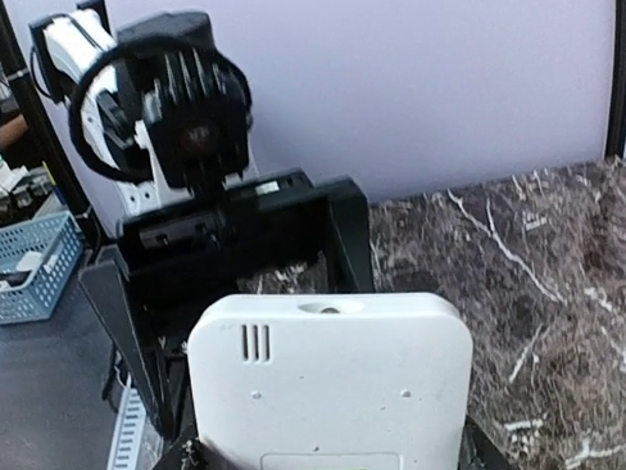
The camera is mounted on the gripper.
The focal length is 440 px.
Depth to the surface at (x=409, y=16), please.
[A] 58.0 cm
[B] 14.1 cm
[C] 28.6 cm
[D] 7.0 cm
[A]
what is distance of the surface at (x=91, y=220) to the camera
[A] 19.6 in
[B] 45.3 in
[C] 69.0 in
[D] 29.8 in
[D]
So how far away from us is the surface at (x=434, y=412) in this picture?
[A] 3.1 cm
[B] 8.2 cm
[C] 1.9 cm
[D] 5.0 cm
[B]
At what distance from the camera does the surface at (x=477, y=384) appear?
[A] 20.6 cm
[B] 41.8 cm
[B]
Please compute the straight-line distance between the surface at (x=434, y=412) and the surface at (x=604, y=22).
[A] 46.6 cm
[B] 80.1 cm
[B]
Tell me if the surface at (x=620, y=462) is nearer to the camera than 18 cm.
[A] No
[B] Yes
[A]
